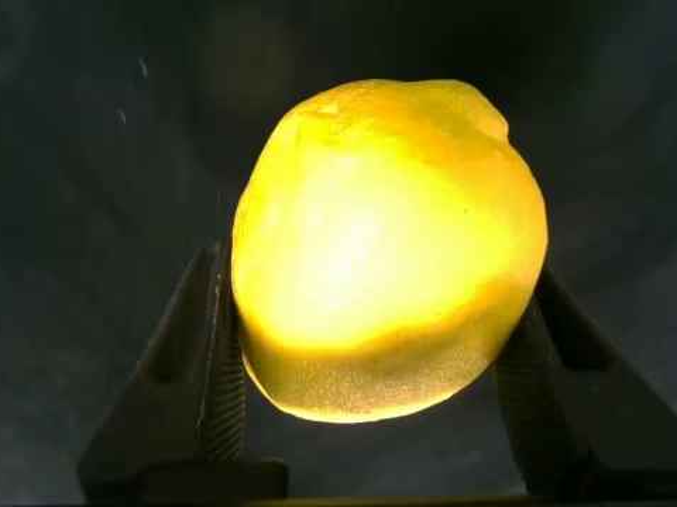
Operator: How far are the spot at pixel x=538, y=368 and the spot at pixel x=605, y=264 from each other, in cm? Round it. Format: JSON
Robot: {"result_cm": 11}
Operator: What depth does the camera see the spot at pixel x=210, y=433 at, in cm? Round it. Format: JSON
Robot: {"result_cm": 8}
Operator: Which is at less depth: the spot at pixel x=468, y=302 or the spot at pixel x=294, y=69? Format: JSON
Robot: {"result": "spot at pixel x=468, y=302"}
Operator: How much larger is the depth of the spot at pixel x=605, y=264 than that of the spot at pixel x=515, y=409, in cm? Round it. Format: JSON
Robot: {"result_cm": 8}
Operator: Guess how far the spot at pixel x=538, y=368 is from the lens. [cm] Round it. Format: JSON
Robot: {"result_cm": 8}
Operator: From this vantage point, how far off is the spot at pixel x=363, y=226, in cm? Round it. Format: JSON
Robot: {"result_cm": 8}
